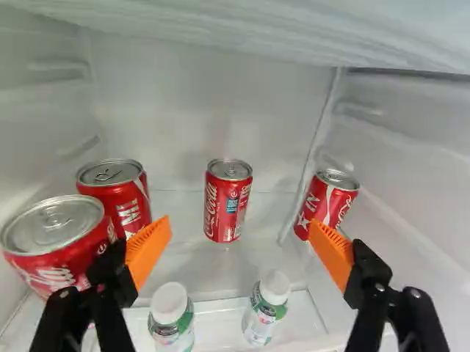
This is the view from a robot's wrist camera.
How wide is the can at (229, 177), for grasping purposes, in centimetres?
5.1 centimetres
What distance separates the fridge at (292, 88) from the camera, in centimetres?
28.3 centimetres
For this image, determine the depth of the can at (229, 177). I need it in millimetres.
191 millimetres
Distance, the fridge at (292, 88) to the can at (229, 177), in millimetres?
200 millimetres
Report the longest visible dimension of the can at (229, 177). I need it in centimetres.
10.9 centimetres
